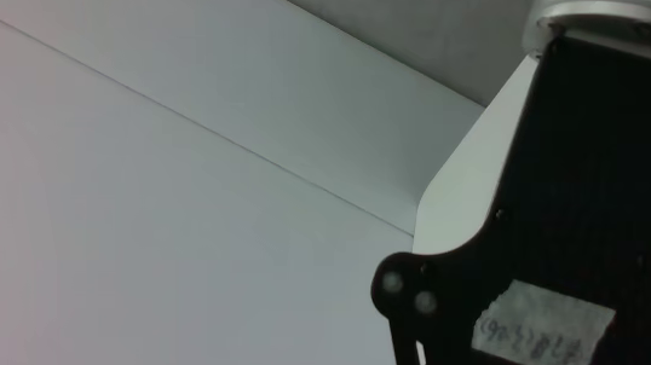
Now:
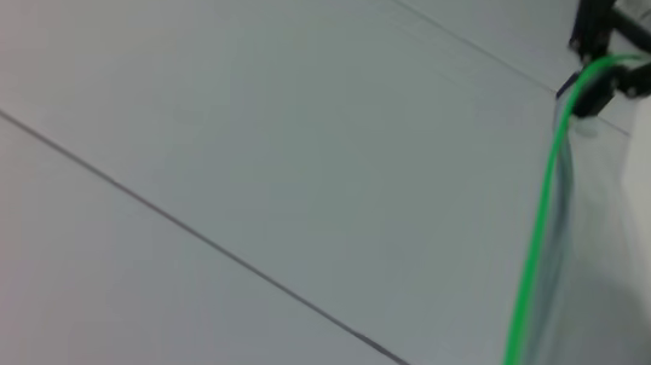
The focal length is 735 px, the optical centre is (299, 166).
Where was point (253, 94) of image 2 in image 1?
[10, 228]
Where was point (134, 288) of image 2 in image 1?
out of view
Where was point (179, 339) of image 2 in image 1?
out of view
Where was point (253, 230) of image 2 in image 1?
out of view
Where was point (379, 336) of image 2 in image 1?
out of view
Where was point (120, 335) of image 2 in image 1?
out of view
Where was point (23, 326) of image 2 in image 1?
out of view
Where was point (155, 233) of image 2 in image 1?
out of view
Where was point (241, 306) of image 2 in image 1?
out of view
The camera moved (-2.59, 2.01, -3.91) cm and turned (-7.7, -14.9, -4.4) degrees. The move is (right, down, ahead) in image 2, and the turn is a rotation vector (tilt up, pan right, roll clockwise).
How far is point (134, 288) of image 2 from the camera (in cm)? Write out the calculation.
Same point in image 1: out of view, so can't triangulate
Depth by eye ≈ 50.3 cm
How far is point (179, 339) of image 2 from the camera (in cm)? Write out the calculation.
Same point in image 1: out of view, so can't triangulate
Depth by eye ≈ 49.4 cm
